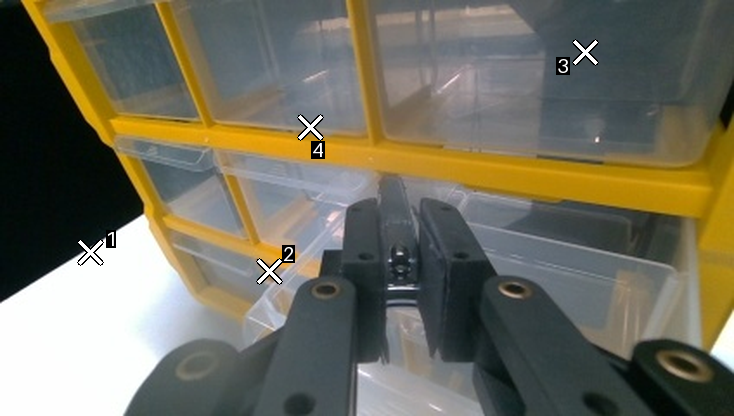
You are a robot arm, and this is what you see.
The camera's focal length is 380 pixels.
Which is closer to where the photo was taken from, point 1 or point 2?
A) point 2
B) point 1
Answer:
A
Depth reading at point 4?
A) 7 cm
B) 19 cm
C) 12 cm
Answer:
B
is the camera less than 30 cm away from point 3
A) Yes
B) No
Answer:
A
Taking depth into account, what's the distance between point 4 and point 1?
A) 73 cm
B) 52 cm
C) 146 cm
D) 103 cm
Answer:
B
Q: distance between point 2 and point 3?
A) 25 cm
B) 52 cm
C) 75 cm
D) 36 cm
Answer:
A
